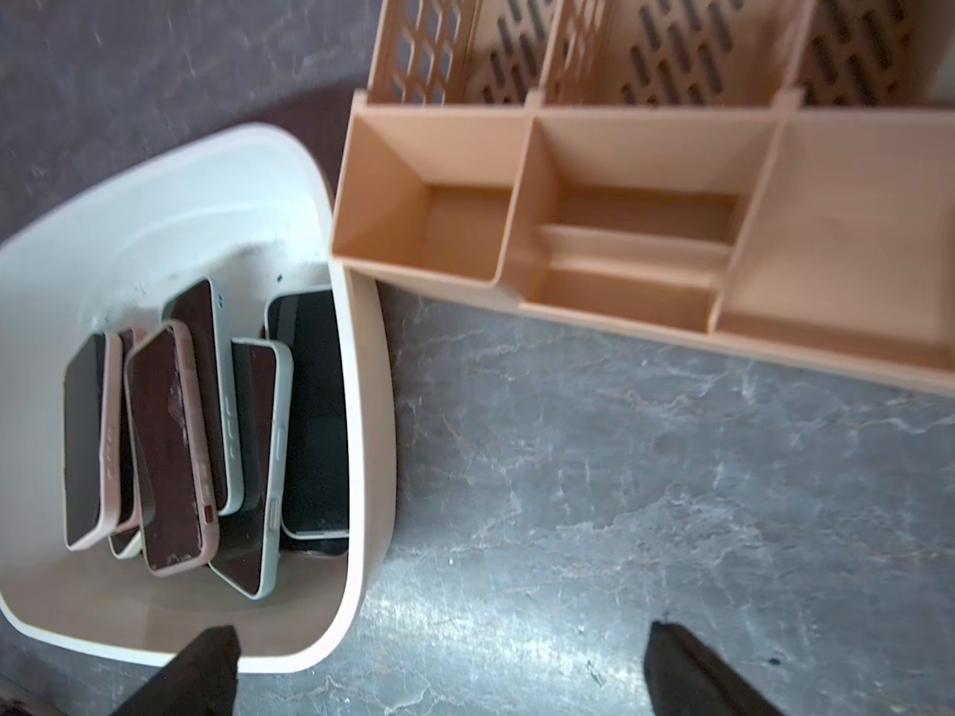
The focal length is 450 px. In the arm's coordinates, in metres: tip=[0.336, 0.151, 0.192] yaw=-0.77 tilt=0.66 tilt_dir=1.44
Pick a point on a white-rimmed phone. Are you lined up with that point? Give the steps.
White-rimmed phone: pixel (90, 380)
Where the gripper would land if lowered vertically: (570, 514)
Error right in the image ≈ -0.362 m
Error up in the image ≈ 0.076 m
Image right, in the arm's axes = (cos(yaw), sin(yaw)) = (cos(-0.77), sin(-0.77)) = (0.718, -0.696)
Image up, in the arm's axes = (-sin(yaw), cos(yaw)) = (0.696, 0.718)
Move = error right × image right + error up × image up = -0.362 × (0.718, -0.696) + 0.076 × (0.696, 0.718) = (-0.207, 0.307) m
Goal = tip + move = (0.336, 0.151) + (-0.207, 0.307) = (0.129, 0.458) m
Length of the move = √((-0.207)² + 0.307²) = 0.370 m
Lined up (within 0.02 m)? 0.370 ≥ 0.02, so no
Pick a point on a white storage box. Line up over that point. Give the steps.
White storage box: pixel (225, 209)
Where the gripper would land if lowered vertically: (570, 514)
Error right in the image ≈ -0.231 m
Error up in the image ≈ 0.188 m
Image right, in the arm's axes = (cos(yaw), sin(yaw)) = (cos(-0.77), sin(-0.77)) = (0.718, -0.696)
Image up, in the arm's axes = (-sin(yaw), cos(yaw)) = (0.696, 0.718)
Move = error right × image right + error up × image up = -0.231 × (0.718, -0.696) + 0.188 × (0.696, 0.718) = (-0.035, 0.296) m
Goal = tip + move = (0.336, 0.151) + (-0.035, 0.296) = (0.301, 0.447) m
Length of the move = √((-0.035)² + 0.296²) = 0.298 m
Lined up before moving (within 0.02 m)? 0.298 ≥ 0.02, so no
